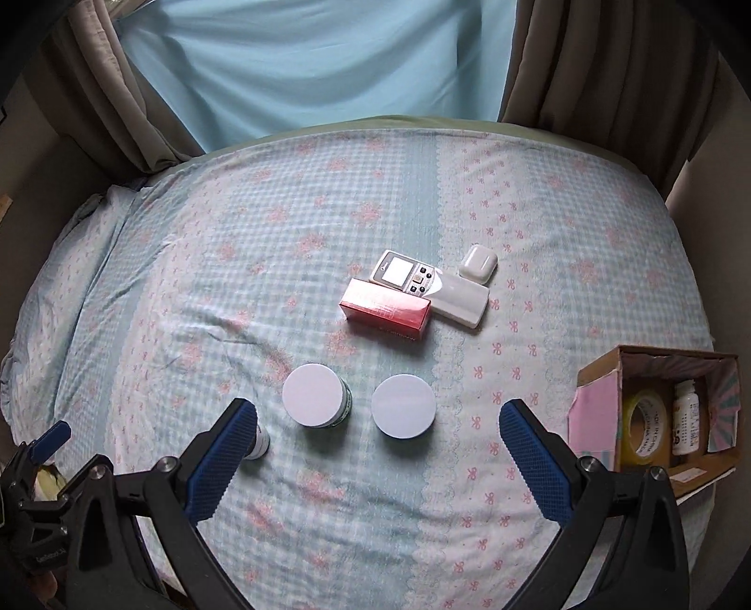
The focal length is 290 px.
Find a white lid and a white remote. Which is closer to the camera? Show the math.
White lid: pixel (402, 405), depth ~ 28.5 cm
White remote: pixel (455, 297), depth ~ 34.5 cm
Comparison: 28.5 < 34.5
Closer to the camera: white lid
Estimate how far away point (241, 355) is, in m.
0.370
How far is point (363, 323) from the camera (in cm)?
36.3
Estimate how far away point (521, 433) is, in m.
0.090
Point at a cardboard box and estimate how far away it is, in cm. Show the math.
Position in the image: (369, 303)
Edge pixels: (343, 296), (427, 321)
Span in the image = sqrt((427 - 343)**2 + (321 - 296)**2) = 88 px
Physical span ~ 10.4 cm
Distance from the camera = focal length * physical span / span in the image = 290 * 10.4 / 88 = 34.3 cm
